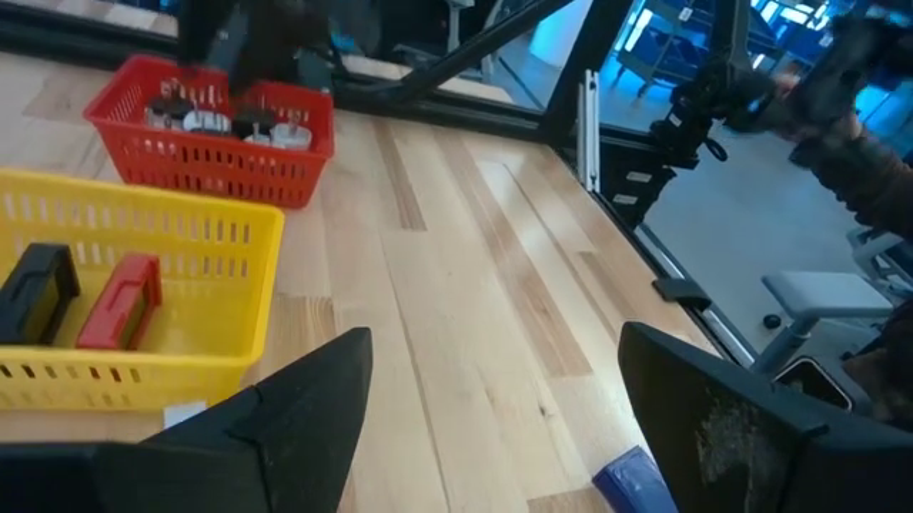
Tell me whether the jaws would still fall short of the blue block at (629, 482) once pushed 60 mm along their axis.
Answer: Yes.
Tell me whether the jaws would still fall short of the red block at (129, 301) once pushed 57 mm along their axis.
Answer: Yes.
Where does the red block at (129, 301) sit laterally compared with the fingertips (millimeters)?
Answer: Left: 170 mm.
Is the blue block at (629, 482) located on the left relative to the gripper in this image?
Answer: No.
